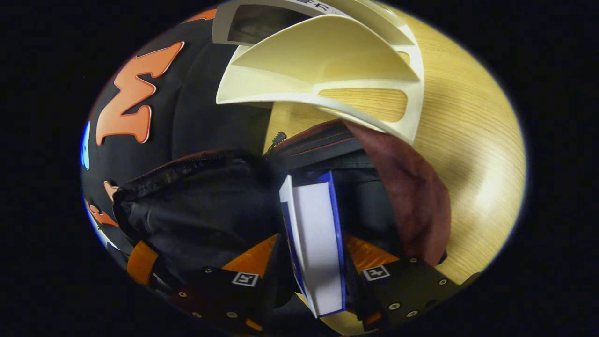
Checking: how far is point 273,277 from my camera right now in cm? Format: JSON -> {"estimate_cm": 6.7}
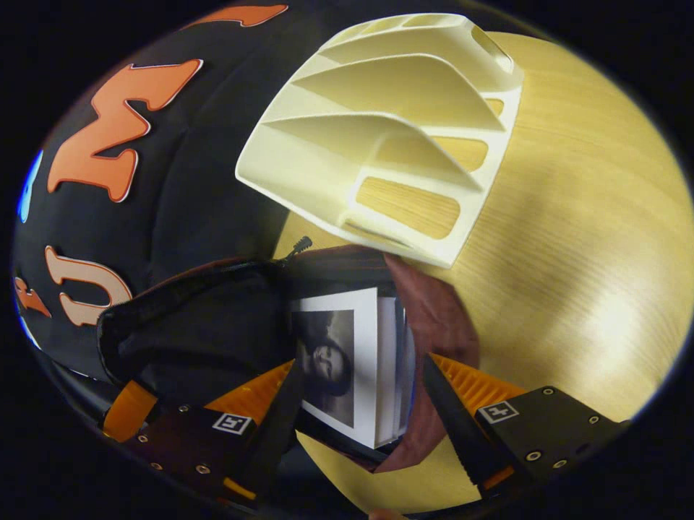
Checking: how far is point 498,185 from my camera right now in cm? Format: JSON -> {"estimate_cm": 16.8}
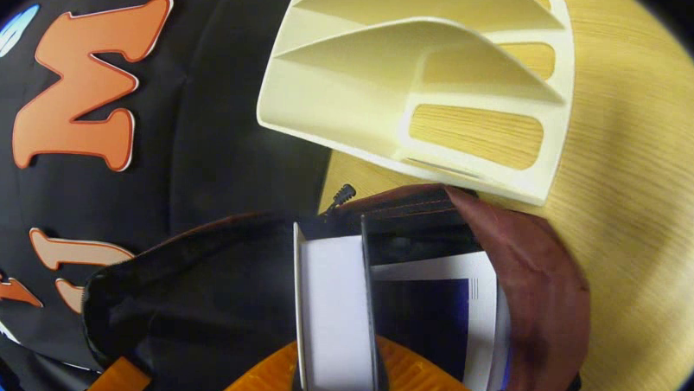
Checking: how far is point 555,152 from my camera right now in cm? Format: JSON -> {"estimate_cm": 15.7}
